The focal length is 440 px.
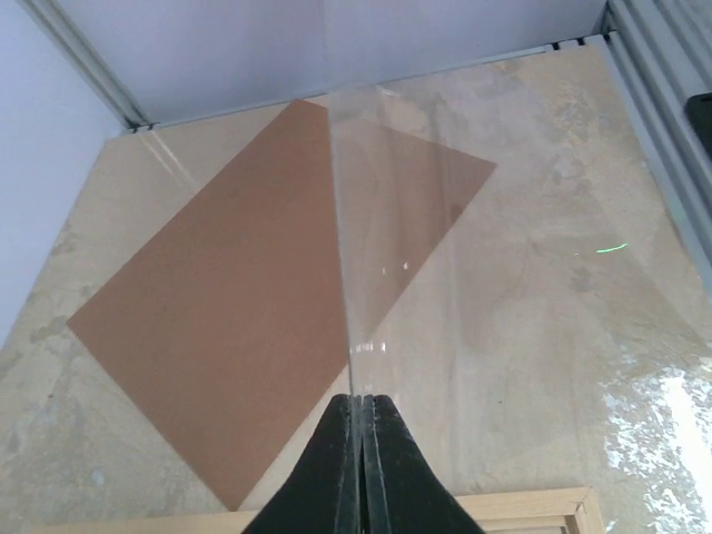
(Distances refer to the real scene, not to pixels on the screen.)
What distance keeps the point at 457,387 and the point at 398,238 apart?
16.2cm

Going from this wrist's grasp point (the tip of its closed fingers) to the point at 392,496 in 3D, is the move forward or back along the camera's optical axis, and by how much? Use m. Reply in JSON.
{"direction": "back", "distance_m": 0.040}

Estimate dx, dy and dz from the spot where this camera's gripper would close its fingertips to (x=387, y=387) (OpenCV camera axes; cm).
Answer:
(2.4, 6.4, 26.3)

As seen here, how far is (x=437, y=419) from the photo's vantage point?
0.34 m

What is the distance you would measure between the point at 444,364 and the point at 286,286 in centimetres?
17.5

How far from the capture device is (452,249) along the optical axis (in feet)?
1.37

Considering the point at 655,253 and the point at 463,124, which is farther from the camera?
the point at 463,124

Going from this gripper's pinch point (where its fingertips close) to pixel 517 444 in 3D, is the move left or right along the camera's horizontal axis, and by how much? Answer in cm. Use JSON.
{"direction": "right", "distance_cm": 11.5}

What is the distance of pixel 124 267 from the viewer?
0.51 metres

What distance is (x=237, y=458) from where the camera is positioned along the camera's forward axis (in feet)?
1.17

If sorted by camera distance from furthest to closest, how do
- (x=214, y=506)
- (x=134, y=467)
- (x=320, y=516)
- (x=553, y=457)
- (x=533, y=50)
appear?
(x=533, y=50) → (x=134, y=467) → (x=214, y=506) → (x=553, y=457) → (x=320, y=516)

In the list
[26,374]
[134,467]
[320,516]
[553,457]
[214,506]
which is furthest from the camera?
[26,374]

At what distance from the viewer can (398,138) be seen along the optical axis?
522 millimetres

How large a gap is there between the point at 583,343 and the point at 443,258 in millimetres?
140

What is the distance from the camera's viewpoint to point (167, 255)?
0.50 m

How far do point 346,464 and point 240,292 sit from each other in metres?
0.40

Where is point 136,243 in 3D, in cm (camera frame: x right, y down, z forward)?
(-27.1, -3.1, 53.0)

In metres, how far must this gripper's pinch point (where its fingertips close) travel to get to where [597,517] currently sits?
0.27

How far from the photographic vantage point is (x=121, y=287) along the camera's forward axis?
19.46 inches

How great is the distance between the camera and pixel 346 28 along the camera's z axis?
1.903ft

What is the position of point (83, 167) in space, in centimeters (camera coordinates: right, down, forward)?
(-40.2, -14.8, 63.2)

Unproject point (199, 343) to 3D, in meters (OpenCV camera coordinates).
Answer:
(-0.155, 0.073, 0.426)

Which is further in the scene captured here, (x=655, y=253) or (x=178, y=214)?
(x=178, y=214)

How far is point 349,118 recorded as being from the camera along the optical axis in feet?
1.85

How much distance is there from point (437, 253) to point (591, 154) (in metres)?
0.19

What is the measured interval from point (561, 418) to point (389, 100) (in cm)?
42.6

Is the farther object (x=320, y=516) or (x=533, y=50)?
(x=533, y=50)
